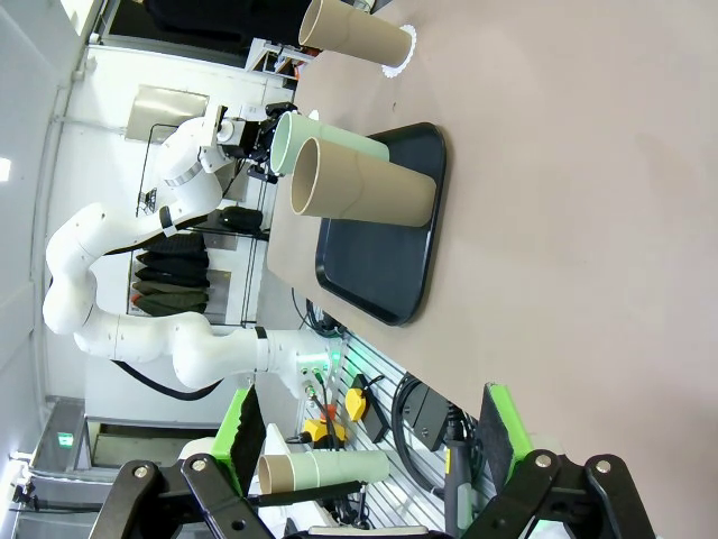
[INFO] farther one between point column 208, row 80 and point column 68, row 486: Point column 208, row 80
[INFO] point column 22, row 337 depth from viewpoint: 2.94 meters
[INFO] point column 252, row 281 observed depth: 4.38 meters
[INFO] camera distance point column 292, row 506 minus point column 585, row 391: 0.73 meters
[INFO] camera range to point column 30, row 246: 2.99 meters
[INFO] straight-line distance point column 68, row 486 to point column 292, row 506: 2.91 meters
